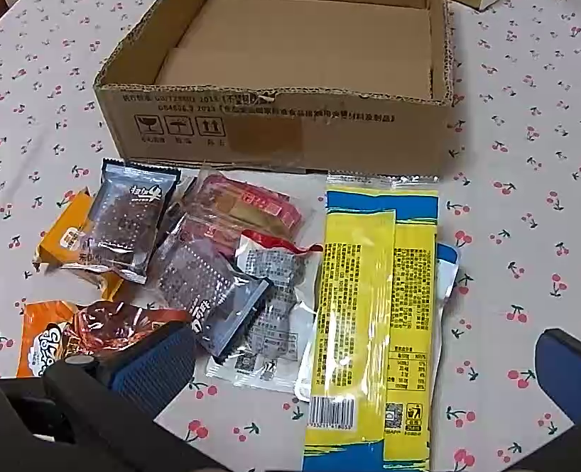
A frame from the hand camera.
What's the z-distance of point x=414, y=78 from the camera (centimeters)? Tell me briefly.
About 43.8 cm.
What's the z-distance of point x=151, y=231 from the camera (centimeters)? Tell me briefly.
About 33.5 cm.
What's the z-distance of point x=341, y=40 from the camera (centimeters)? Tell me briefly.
About 47.8 cm.
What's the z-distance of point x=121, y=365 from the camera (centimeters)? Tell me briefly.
About 10.4 cm.
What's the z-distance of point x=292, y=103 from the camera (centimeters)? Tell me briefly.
About 33.7 cm.
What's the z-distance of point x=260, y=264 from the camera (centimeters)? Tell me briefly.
About 32.3 cm.
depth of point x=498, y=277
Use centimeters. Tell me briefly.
That's 33.3 cm.
